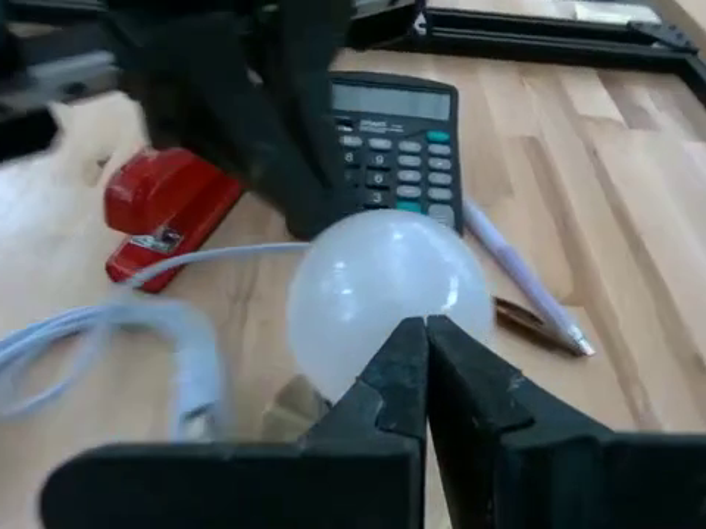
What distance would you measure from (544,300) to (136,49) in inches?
9.79

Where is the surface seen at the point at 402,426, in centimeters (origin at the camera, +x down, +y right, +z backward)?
(2.1, 0.6, -6.1)

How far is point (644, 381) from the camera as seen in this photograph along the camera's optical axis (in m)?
0.265

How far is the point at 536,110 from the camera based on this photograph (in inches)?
17.64

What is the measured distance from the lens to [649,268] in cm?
32.4

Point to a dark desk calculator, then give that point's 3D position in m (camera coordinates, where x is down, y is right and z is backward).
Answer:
(394, 140), at (-0.092, 0.032, -0.354)

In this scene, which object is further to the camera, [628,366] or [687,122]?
[687,122]

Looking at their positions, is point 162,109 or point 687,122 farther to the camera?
point 687,122

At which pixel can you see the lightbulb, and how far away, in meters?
[387,300], 0.124 meters

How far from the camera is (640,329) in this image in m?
0.288

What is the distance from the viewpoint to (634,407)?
25.4 centimetres

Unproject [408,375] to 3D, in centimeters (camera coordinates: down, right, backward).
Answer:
(1.8, 0.9, -7.5)

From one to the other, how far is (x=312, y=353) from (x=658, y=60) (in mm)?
575

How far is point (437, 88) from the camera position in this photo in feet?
1.241

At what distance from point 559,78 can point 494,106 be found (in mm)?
106

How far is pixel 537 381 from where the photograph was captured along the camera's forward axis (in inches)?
10.29

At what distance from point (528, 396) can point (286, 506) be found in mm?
43

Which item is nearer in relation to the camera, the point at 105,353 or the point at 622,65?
the point at 105,353

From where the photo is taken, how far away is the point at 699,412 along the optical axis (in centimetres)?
25.4
